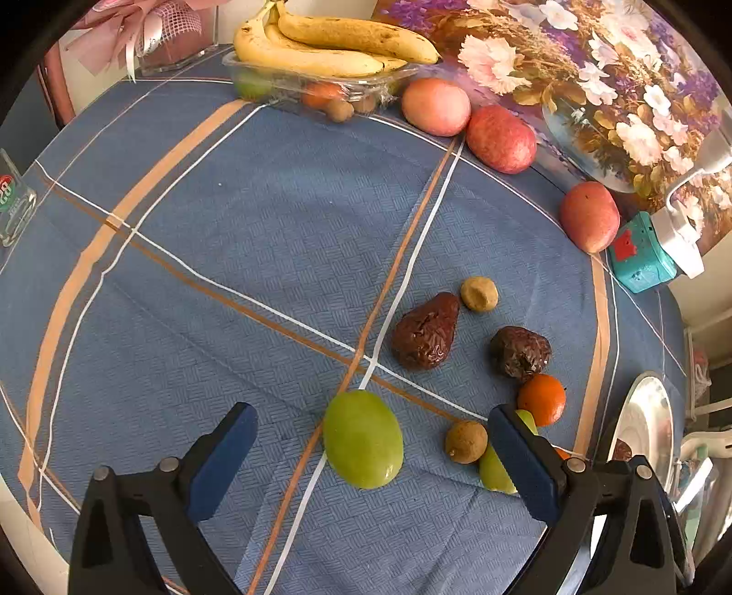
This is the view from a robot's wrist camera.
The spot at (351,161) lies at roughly 0.196 metres from the camera.
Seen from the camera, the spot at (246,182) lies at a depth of 0.172 metres.
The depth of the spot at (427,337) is 0.140 metres.
